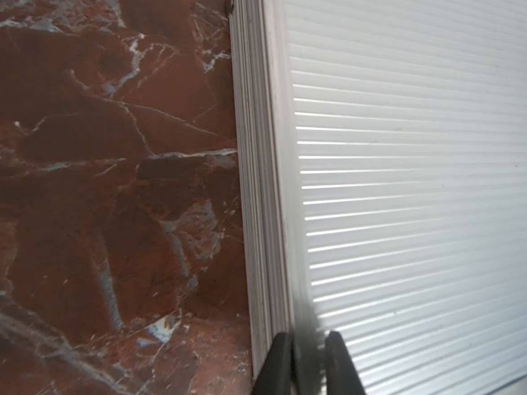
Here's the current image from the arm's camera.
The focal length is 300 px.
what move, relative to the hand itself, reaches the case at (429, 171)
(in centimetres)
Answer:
right: 5.3 cm, up: 3.1 cm and forward: 5.5 cm
